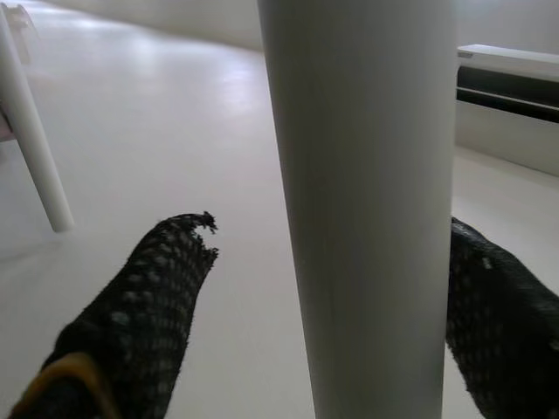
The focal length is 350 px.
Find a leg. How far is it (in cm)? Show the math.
Pixel: (362, 201)
Opposite edges: (286, 209), (451, 209)
Size in pixels = 451 - 286 = 165 px
Actual size: about 3.3 cm
Depth = focal length * actual size / size in pixels = 350 * 3.3 / 165 = 7.0 cm
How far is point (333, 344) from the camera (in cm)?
7.9
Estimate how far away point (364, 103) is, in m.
0.06
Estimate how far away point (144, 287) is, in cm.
6.5
